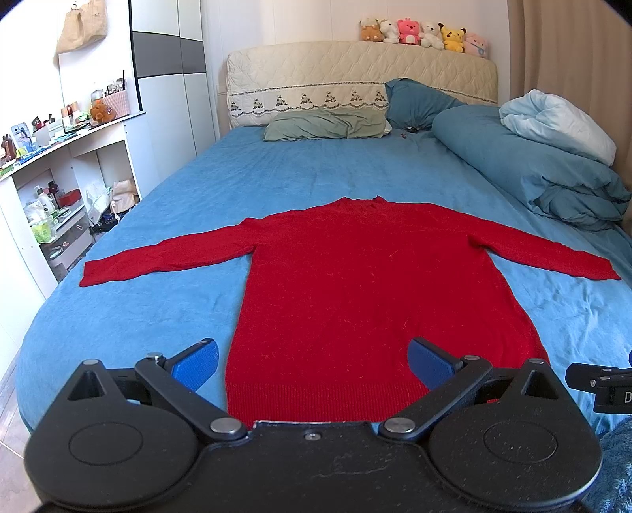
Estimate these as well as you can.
Question: What distance is there between the spot at <311, 264> and the blue bed sheet at <130, 315>?
Answer: ~0.337 metres.

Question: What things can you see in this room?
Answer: A bed, a red sweater, pillows, bedding, plush toys, a wardrobe, a cluttered white table and a curtain.

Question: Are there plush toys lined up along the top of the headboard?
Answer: Yes, a row of small plush toys sits on top of the headboard.

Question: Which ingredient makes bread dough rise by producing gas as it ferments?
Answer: Yeast

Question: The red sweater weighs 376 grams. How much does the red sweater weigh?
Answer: The red sweater weighs 376 grams.

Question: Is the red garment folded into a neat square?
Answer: No, it's spread out flat.

Question: Depth reading at the blue bed sheet at <130, 315>?
Answer: ~0.434 metres.

